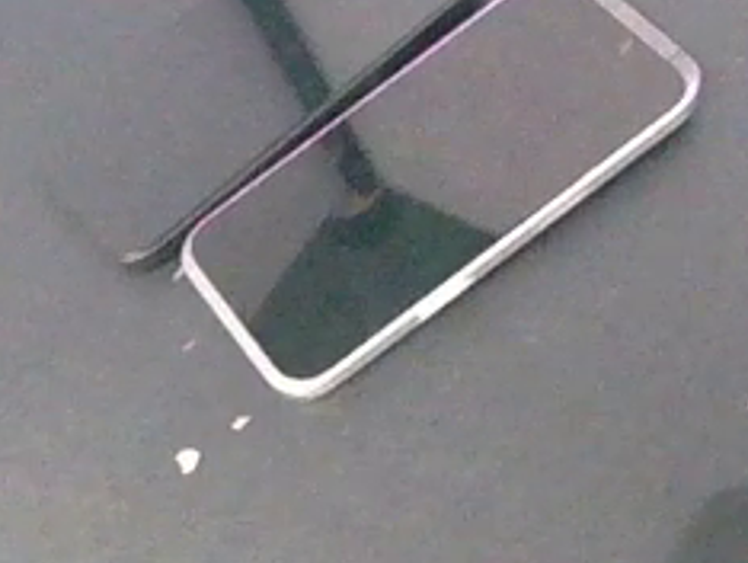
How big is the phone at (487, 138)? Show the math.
Real size ≈ 15.1 cm
Edges: (230, 334), (646, 19)
Apparent size = √((646 - 230)² + (334 - 19)²) = 522 px
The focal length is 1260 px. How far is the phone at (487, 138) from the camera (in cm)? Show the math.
Distance = focal length · real size / apparent size = 1260 · 15.1 / 522 = 36.4 cm
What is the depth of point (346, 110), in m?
0.388
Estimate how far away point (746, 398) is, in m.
0.320
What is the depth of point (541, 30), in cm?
37.2
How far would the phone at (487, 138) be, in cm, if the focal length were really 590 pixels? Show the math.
Distance = focal length · real size / apparent size = 590 · 15.1 / 522 = 17.1 cm
